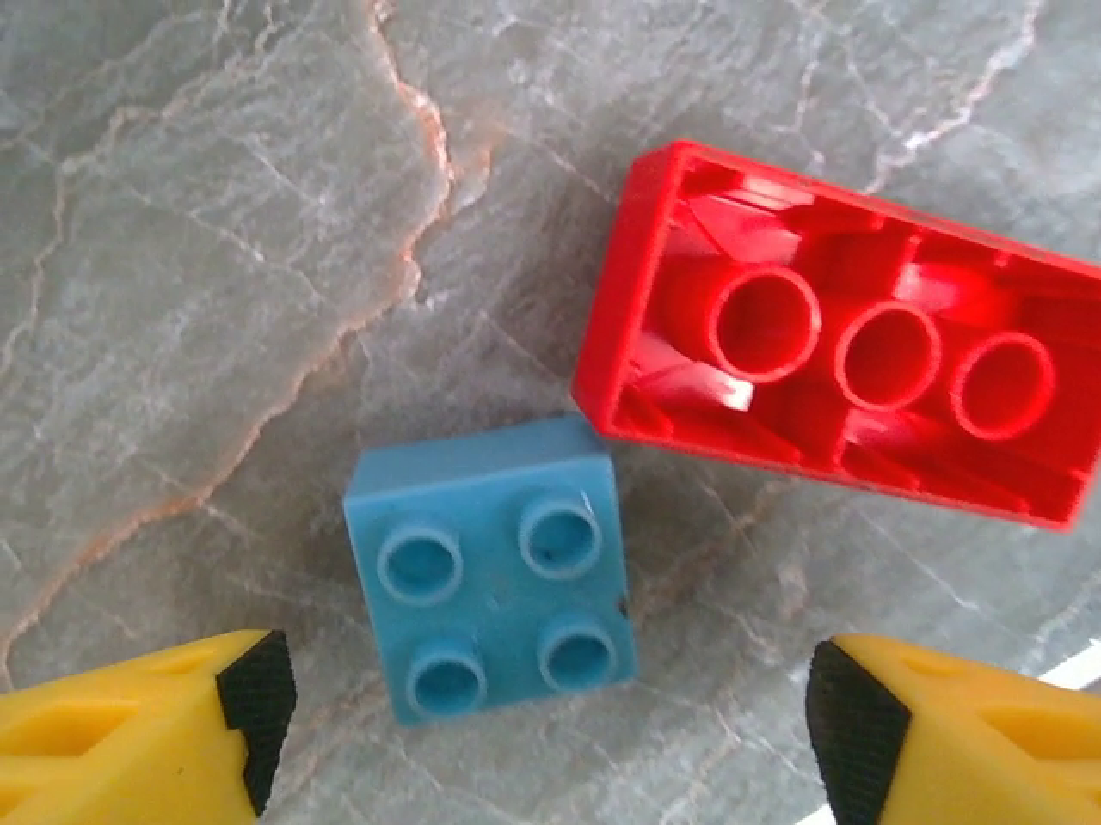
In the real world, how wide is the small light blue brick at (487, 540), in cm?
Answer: It measures about 3.1 cm.
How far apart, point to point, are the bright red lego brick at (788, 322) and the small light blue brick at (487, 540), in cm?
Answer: It's about 4.3 cm.
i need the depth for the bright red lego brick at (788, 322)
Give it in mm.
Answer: I'd say 77 mm.
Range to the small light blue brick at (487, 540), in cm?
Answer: The depth is 7.9 cm.
